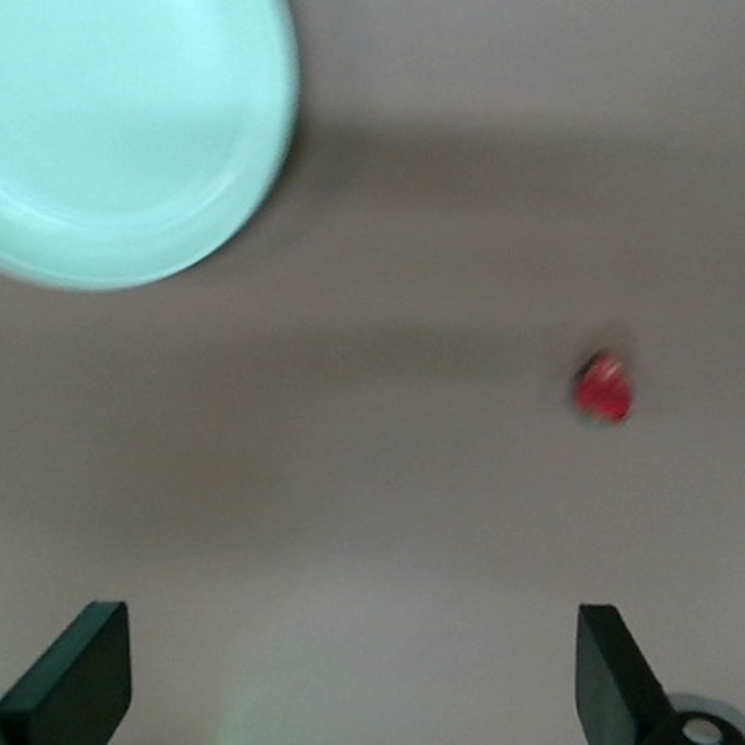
(1) By how much should the gripper move forward to bring its tips level with the plate located at (51, 36)? Answer in a sentence.
Solution: Counting only the direction the gripper points, the plate located at (51, 36) is ahead of the jaw tips by 7.2 inches.
(2) left or right for the plate located at (51, 36)
Answer in a sentence.
Solution: From the hand's current position, the plate located at (51, 36) is to the left.
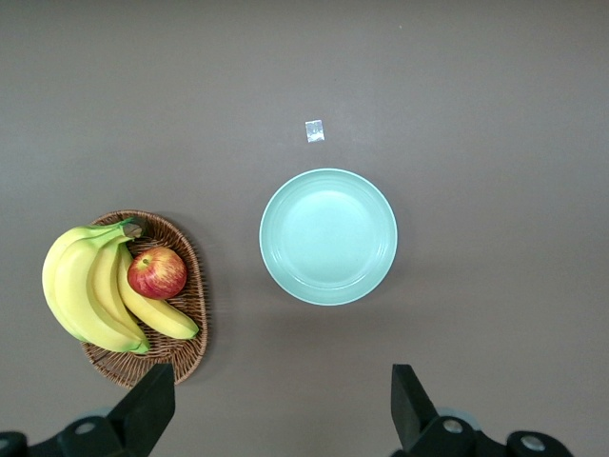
(3) By how much should the gripper move forward to bring its tips level with the small pale scrap located at (314, 126)? Answer in a sentence.
Solution: Counting only the direction the gripper points, the small pale scrap located at (314, 126) is ahead of the jaw tips by 15.3 inches.
(4) left or right for the plate located at (328, 228)
Answer in a sentence.
Solution: From the hand's current position, the plate located at (328, 228) is to the right.
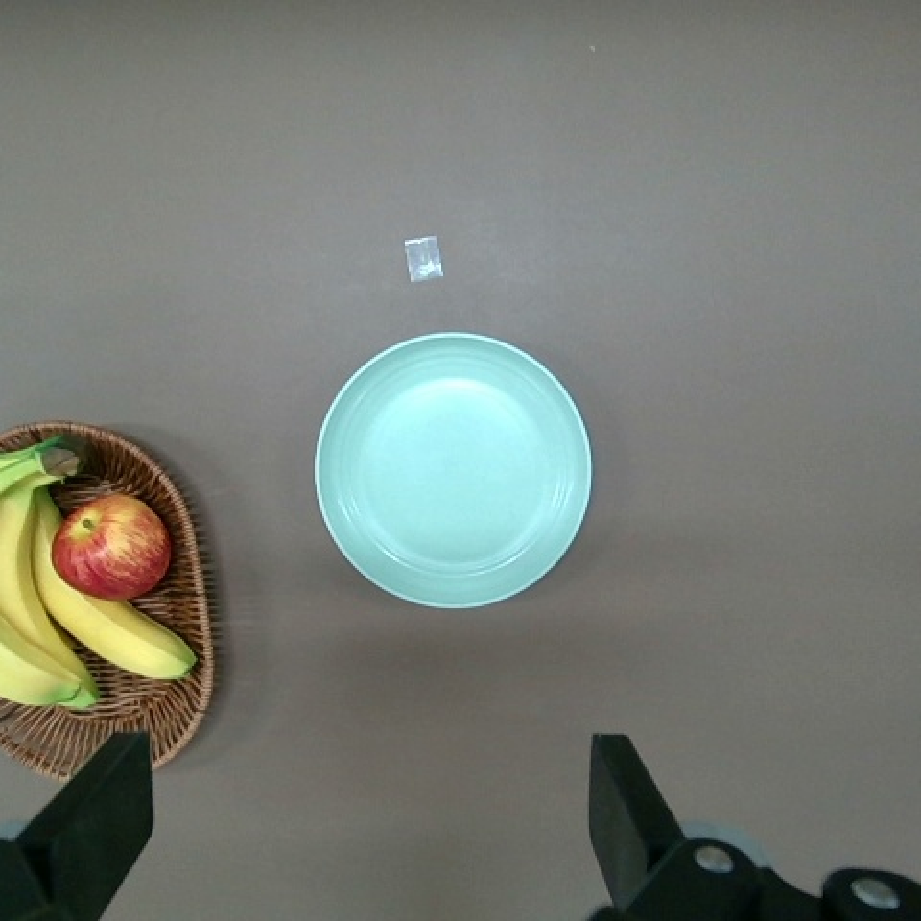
(5) By how much should the gripper move forward to bring its tips level with the small pale scrap located at (425, 267)? Answer in a sentence.
Solution: Counting only the direction the gripper points, the small pale scrap located at (425, 267) is ahead of the jaw tips by 15.5 inches.
(6) left or right for the small pale scrap located at (425, 267)
Answer in a sentence.
Solution: From the hand's current position, the small pale scrap located at (425, 267) is to the right.
